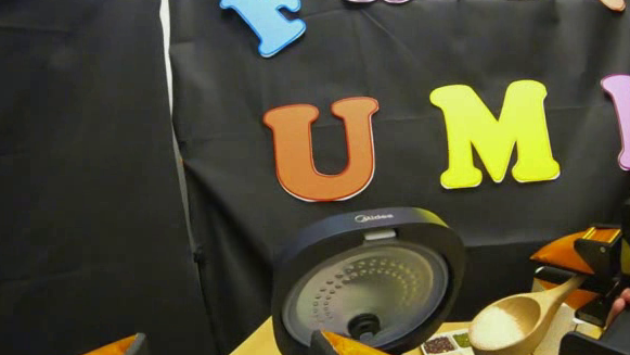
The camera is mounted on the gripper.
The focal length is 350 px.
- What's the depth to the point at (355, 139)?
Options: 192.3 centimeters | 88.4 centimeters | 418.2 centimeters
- 88.4 centimeters
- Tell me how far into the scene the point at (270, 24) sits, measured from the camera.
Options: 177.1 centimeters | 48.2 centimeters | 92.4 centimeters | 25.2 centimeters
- 92.4 centimeters
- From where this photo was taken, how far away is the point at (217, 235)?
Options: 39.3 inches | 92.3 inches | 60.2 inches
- 39.3 inches
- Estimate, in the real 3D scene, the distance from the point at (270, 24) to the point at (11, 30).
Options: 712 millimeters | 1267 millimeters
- 712 millimeters
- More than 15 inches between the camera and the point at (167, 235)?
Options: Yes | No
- Yes
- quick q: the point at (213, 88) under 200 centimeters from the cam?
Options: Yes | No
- Yes
